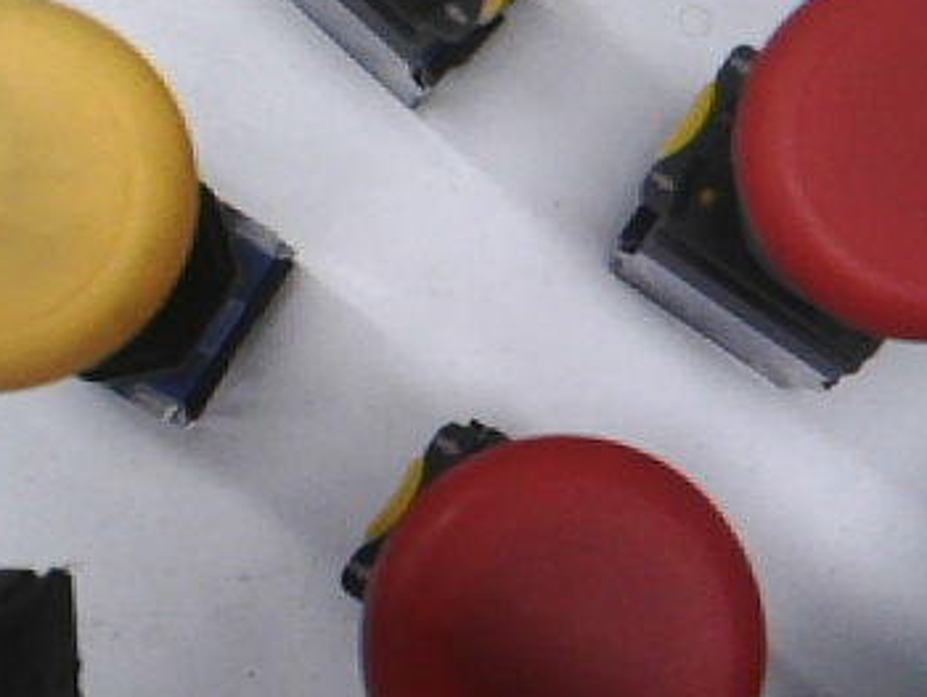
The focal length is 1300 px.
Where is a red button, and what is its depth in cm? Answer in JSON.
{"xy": [560, 605], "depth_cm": 12.1}
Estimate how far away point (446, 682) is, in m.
0.120
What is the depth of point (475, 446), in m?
0.161
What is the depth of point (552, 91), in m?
0.201
